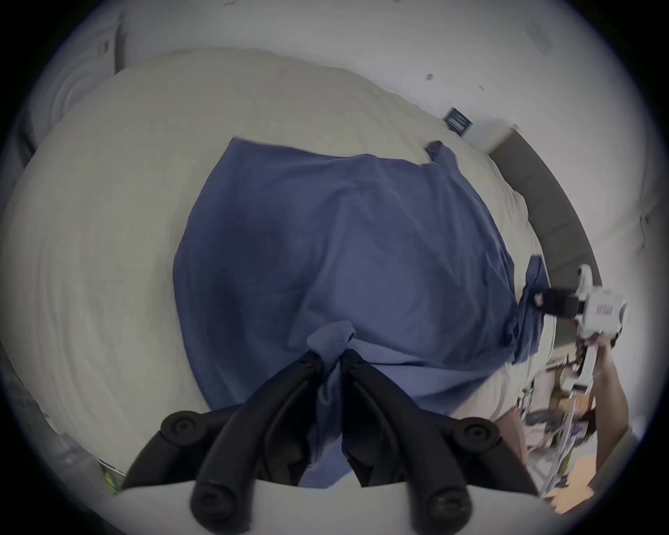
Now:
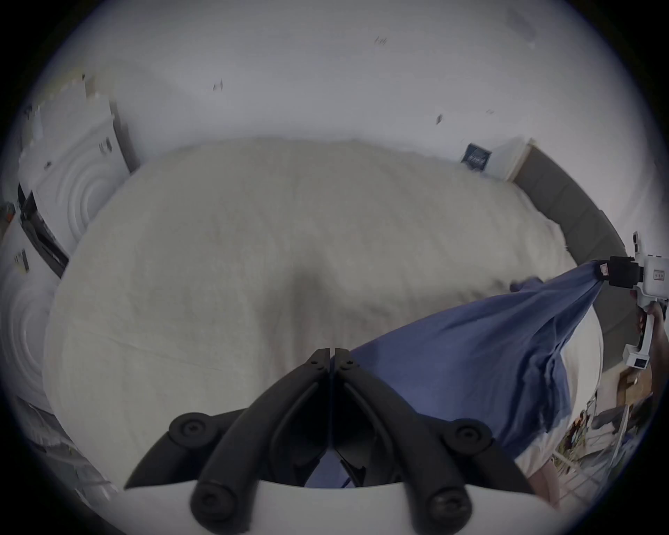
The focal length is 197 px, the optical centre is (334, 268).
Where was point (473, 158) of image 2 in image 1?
[454, 121]
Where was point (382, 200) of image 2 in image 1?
[362, 104]
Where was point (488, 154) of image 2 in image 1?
[469, 123]
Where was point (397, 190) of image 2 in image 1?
[377, 104]
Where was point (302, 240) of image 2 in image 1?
[284, 100]
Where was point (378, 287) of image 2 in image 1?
[350, 142]
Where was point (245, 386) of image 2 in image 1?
[188, 188]
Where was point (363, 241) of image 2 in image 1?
[341, 116]
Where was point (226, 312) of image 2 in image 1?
[193, 131]
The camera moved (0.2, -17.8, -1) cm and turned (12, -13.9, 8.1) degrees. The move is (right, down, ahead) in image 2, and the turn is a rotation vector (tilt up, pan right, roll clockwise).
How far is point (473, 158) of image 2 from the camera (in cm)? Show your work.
Match in image 1: (454, 121)
Lens distortion: too large to triangulate
Estimated depth ≈ 79.0 cm
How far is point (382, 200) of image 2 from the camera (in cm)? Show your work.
Match in image 1: (362, 104)
Lens distortion: too large to triangulate
Estimated depth ≈ 44.9 cm
